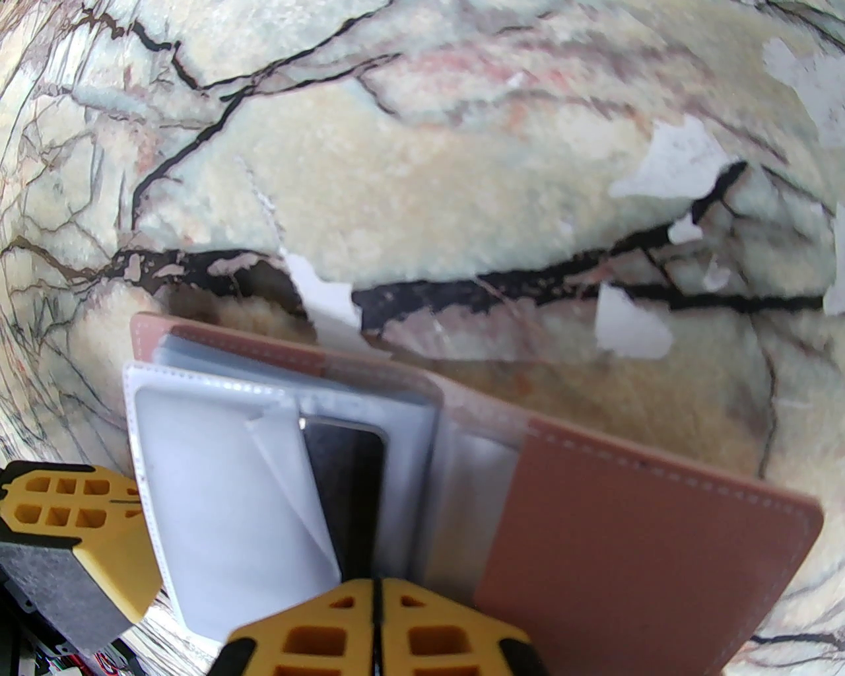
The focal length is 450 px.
**you're the gripper. is the splayed card holder @ <635, 560> less than 4 inches from your fingertips? Yes or no?**
Yes

